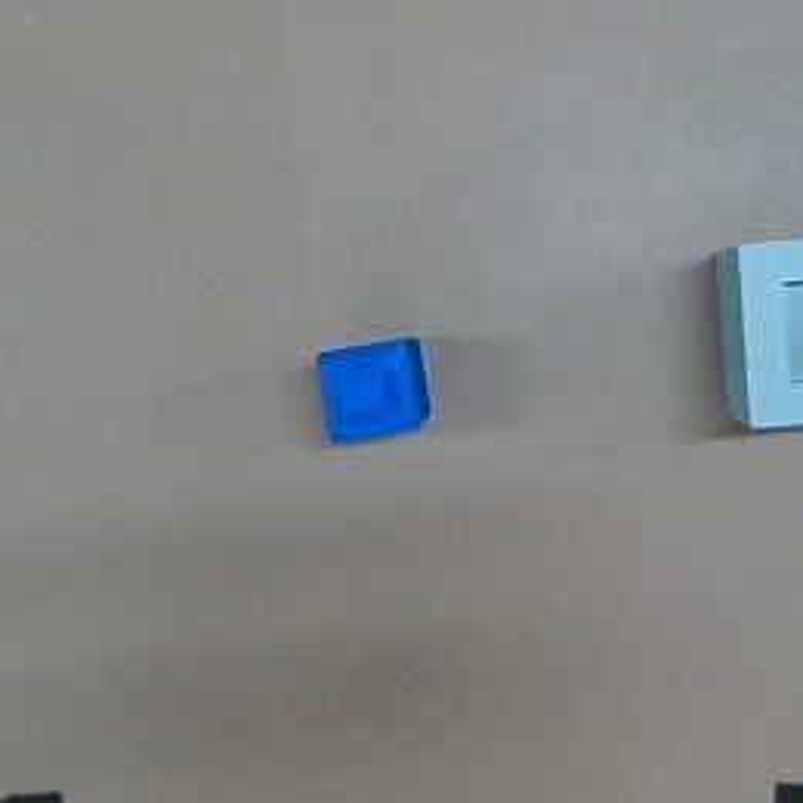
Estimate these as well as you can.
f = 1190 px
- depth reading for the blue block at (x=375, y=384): 595 millimeters.
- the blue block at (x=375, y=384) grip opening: 52 millimeters.
